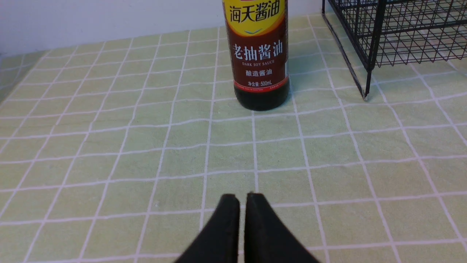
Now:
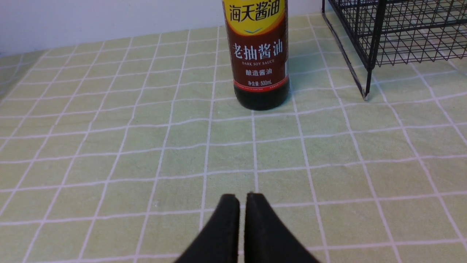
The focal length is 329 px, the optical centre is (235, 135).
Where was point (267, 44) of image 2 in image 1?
[268, 45]
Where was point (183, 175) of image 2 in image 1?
[184, 175]
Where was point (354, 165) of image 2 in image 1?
[354, 165]
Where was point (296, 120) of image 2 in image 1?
[296, 120]
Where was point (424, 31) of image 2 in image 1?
[424, 32]
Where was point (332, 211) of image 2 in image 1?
[332, 211]
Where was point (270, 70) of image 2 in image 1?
[270, 70]
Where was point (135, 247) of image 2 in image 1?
[136, 246]
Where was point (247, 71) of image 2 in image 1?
[247, 72]
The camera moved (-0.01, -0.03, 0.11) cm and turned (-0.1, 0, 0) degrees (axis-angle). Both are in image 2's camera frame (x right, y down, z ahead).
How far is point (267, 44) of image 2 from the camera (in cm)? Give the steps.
In image 1: (268, 45)
Lens distortion: small
Without the rotation = (268, 45) rotated by (0.1, 0, 0) degrees = (268, 44)
Disparity in x = 268 - 267 = 1 px, too small to triangulate
Estimated depth ≈ 30.6 cm
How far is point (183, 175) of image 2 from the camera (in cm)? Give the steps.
In image 1: (184, 175)
Lens distortion: small
Without the rotation = (184, 175) rotated by (0.1, 0, 0) degrees = (184, 174)
Disparity in x = 184 - 183 = 1 px, too small to triangulate
Estimated depth ≈ 31.0 cm
